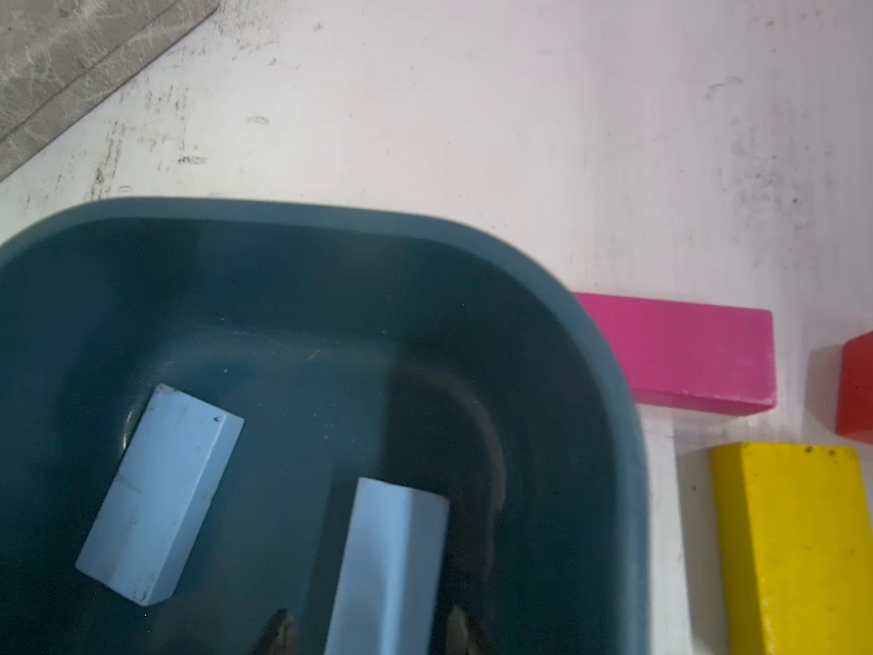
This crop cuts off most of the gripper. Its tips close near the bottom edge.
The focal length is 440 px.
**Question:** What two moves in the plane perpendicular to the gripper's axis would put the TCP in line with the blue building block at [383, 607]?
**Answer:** Go 0.2 cm right and 2.2 cm down.

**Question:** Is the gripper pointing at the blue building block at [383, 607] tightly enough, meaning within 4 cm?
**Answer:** Yes

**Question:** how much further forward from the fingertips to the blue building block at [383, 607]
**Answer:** Still 2.2 cm.

